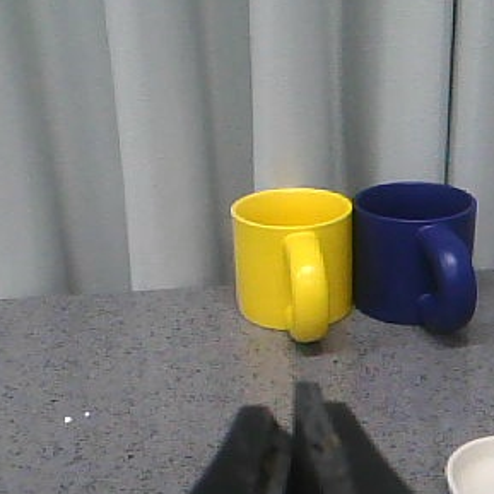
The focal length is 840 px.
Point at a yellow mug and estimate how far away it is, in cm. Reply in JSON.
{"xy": [293, 231], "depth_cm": 56.9}
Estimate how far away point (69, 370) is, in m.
0.564
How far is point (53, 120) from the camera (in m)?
0.651
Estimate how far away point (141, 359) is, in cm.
57.2
